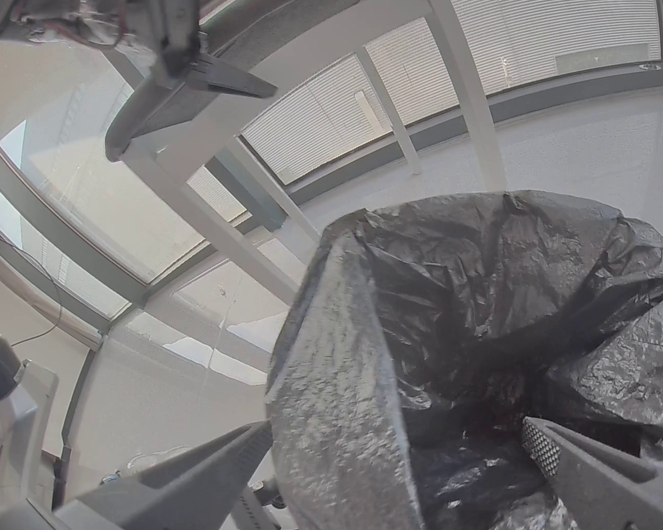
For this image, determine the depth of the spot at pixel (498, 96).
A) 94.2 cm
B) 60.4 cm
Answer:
B) 60.4 cm
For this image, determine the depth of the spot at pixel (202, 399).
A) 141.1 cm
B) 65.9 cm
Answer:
B) 65.9 cm
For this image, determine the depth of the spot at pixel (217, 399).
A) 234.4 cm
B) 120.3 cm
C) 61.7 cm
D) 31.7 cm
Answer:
C) 61.7 cm
